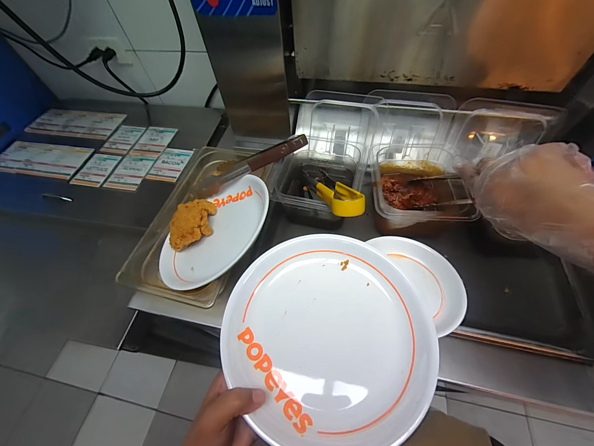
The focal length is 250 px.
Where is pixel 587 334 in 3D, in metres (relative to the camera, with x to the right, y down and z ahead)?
(0.416, 0.160, 0.363)

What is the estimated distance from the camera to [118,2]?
65.9cm

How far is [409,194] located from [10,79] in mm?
1286

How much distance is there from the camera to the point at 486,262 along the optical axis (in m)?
0.439

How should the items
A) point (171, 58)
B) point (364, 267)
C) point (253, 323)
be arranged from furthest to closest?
1. point (171, 58)
2. point (364, 267)
3. point (253, 323)

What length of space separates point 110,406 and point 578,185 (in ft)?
5.244

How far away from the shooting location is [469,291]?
431 mm

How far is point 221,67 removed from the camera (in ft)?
1.591

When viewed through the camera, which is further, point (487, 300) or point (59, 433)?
point (59, 433)

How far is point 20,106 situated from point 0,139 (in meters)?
0.130

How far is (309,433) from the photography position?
0.233m

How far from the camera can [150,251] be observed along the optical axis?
1.486 ft

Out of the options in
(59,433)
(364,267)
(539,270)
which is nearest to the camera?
(364,267)

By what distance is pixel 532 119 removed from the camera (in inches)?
16.55

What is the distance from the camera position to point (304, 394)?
259 mm

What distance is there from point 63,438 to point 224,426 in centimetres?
140.2

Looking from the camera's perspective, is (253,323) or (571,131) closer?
(253,323)

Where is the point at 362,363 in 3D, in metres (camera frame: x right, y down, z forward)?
(0.072, 0.153, 0.277)

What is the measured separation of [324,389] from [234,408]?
0.308 feet

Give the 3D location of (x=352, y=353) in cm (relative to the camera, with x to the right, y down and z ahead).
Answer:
(6.2, 14.7, 28.5)

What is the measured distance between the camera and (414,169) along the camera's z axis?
509mm

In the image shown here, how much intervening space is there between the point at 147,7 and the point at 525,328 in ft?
3.593
